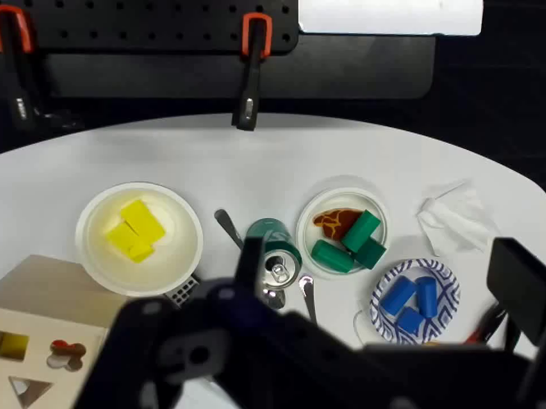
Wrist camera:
Looking at the spot at pixel (1, 166) and the spot at pixel (420, 246), the camera sits closer to the spot at pixel (1, 166).
The depth of the plate located at (303, 236) is 64 cm.
Measured from the camera, the patterned bowl located at (448, 296) is 69 cm away.
